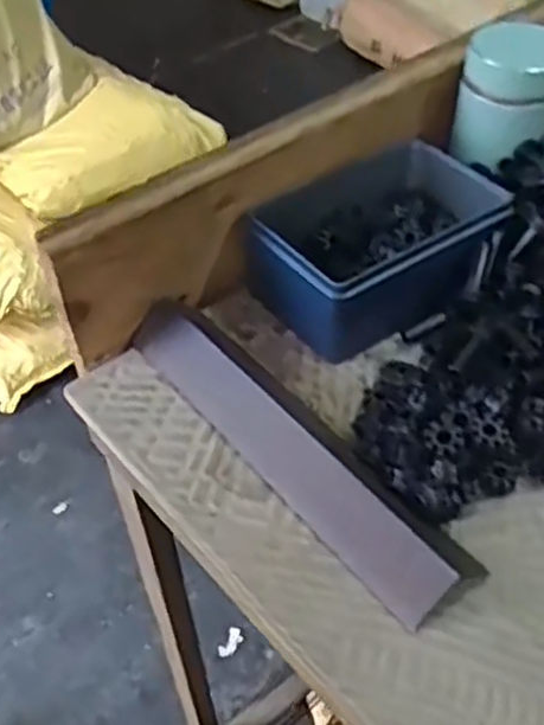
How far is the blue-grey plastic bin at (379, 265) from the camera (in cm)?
51.3
